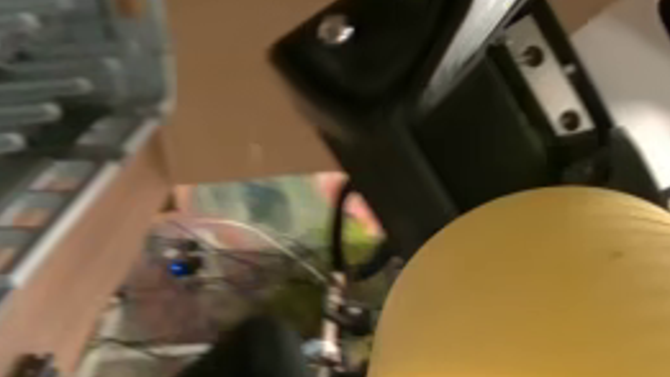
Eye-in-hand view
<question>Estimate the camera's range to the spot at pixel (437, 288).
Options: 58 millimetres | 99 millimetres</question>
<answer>99 millimetres</answer>
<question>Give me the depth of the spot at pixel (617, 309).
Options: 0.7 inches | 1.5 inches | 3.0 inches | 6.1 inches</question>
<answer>3.0 inches</answer>
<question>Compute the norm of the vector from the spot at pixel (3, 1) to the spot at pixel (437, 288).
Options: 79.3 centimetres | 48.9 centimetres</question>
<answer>48.9 centimetres</answer>
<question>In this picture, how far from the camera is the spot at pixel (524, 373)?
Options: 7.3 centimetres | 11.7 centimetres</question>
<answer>7.3 centimetres</answer>
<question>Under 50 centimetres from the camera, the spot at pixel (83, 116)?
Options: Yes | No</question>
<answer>No</answer>
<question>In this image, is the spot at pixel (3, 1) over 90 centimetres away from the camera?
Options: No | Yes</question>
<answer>No</answer>
